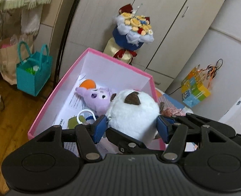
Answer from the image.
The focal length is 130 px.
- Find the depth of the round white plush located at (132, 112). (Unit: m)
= 0.137
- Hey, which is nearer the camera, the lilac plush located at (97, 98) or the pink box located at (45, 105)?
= pink box
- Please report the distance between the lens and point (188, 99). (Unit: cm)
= 84.3
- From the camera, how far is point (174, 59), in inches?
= 42.2
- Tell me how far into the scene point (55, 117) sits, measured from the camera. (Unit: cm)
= 24.9
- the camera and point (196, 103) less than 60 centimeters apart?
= no
